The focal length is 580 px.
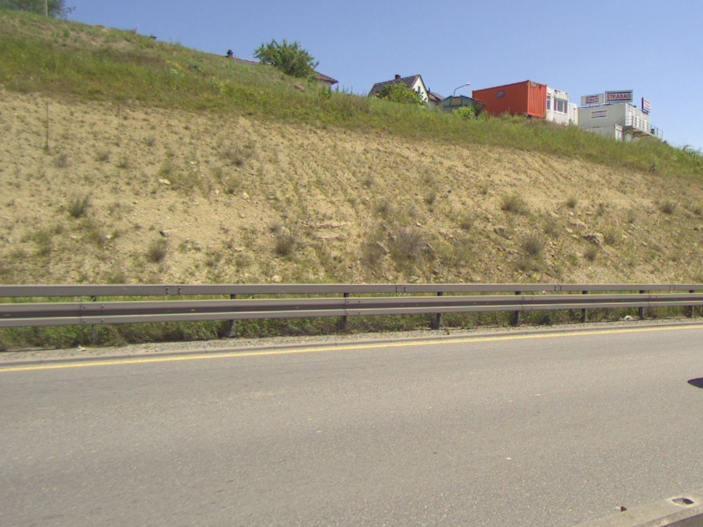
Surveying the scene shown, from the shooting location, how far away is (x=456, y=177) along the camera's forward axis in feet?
72.7

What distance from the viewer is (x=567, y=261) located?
18990mm

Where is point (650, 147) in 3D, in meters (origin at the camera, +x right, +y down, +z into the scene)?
(17.98, -6.70, 33.17)

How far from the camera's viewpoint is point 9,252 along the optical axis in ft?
41.1

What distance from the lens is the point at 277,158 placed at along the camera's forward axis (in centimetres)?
1912

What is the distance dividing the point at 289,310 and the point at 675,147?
33.0 meters

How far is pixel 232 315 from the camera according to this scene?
9.66m

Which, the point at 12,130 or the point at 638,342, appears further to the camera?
the point at 12,130

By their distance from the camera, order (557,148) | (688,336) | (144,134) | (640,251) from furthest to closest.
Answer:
(557,148) > (640,251) > (144,134) > (688,336)

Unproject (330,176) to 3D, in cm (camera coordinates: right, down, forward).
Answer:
(-65, -273, 1918)

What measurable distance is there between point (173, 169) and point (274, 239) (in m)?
4.07

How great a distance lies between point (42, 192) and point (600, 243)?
17756mm

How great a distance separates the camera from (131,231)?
557 inches

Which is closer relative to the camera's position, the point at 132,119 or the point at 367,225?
the point at 367,225

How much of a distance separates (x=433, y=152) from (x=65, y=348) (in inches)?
693

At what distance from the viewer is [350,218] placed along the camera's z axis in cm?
1739

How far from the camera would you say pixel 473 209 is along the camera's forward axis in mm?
20165

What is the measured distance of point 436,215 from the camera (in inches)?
753

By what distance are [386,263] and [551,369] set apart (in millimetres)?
6803

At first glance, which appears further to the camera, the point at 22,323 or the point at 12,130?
the point at 12,130

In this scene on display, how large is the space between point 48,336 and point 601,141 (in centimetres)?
3030

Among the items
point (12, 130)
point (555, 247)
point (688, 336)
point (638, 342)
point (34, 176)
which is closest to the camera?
point (638, 342)

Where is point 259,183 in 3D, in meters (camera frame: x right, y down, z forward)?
(-2.68, -2.28, 17.61)
